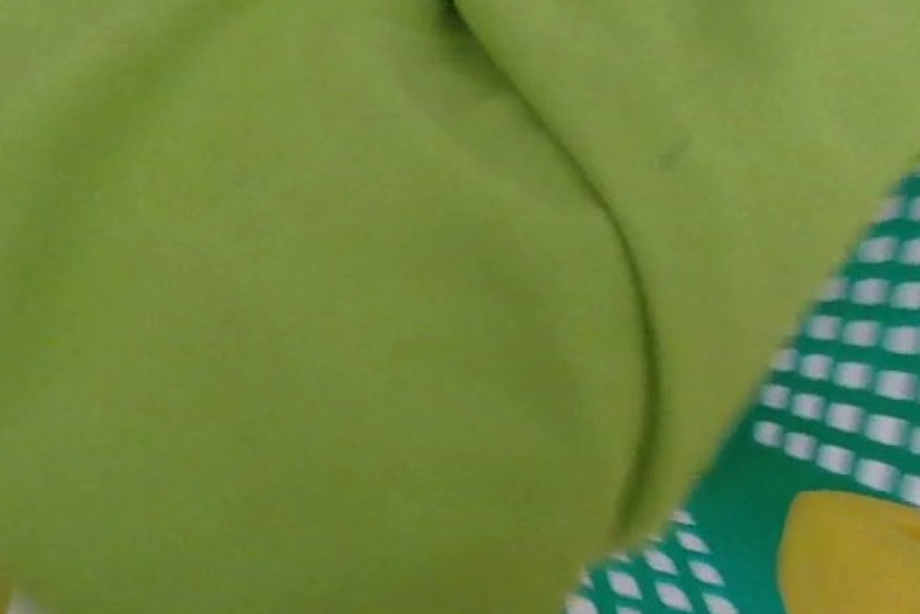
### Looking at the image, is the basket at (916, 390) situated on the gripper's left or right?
Right, no doubt.

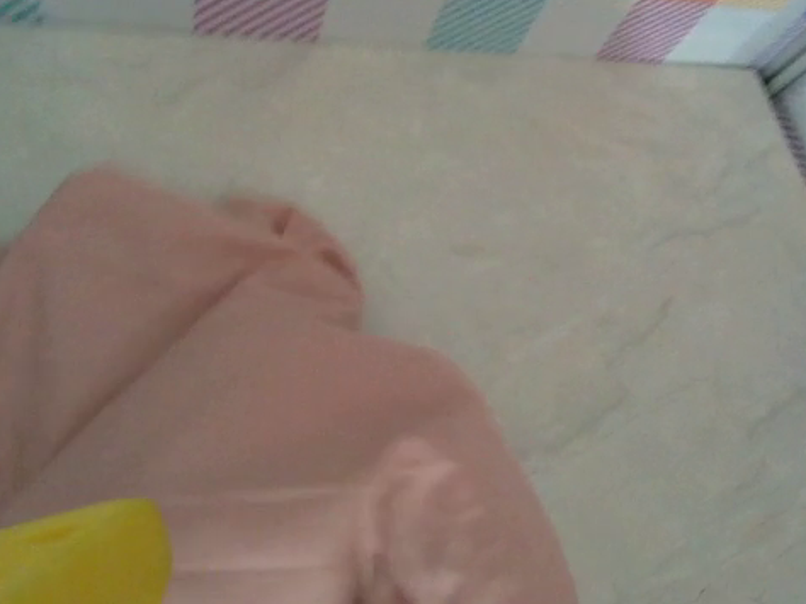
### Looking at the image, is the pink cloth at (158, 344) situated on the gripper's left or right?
Left, no doubt.

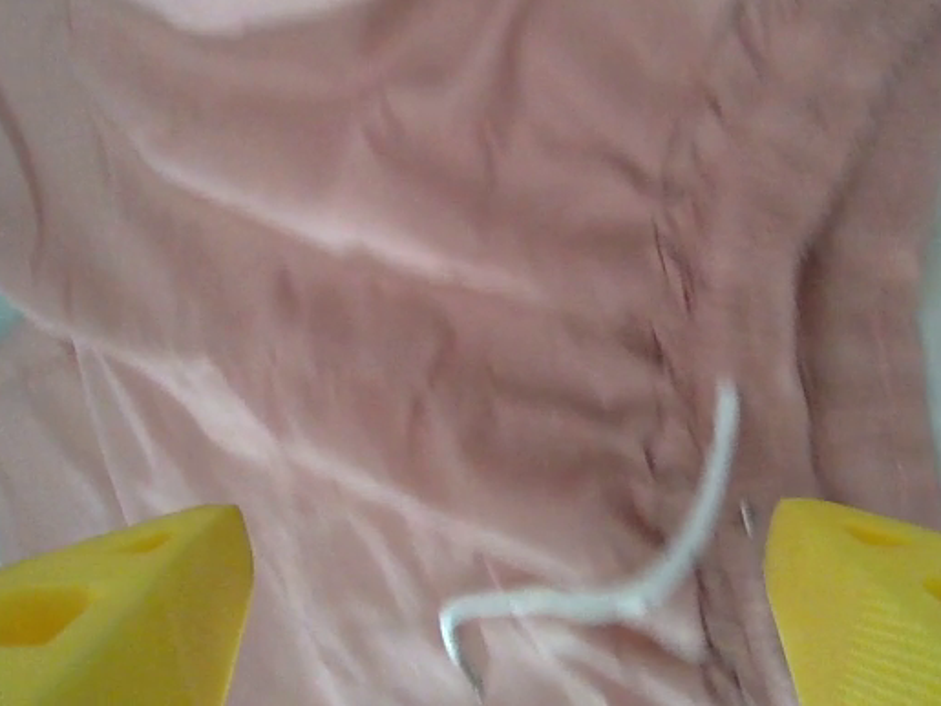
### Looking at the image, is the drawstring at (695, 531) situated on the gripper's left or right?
Right, no doubt.

